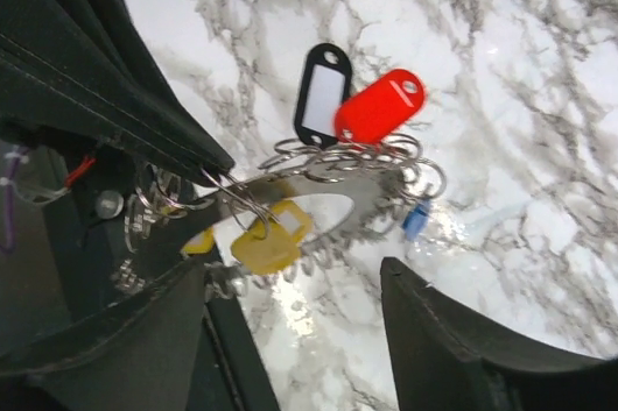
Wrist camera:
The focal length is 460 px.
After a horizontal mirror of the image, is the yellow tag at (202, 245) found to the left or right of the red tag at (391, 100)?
right
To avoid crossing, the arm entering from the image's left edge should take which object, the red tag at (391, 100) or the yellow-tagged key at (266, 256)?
the yellow-tagged key
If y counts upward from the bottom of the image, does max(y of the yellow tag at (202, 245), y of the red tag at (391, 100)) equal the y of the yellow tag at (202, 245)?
no
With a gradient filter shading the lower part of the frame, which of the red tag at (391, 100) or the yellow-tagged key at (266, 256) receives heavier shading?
the yellow-tagged key
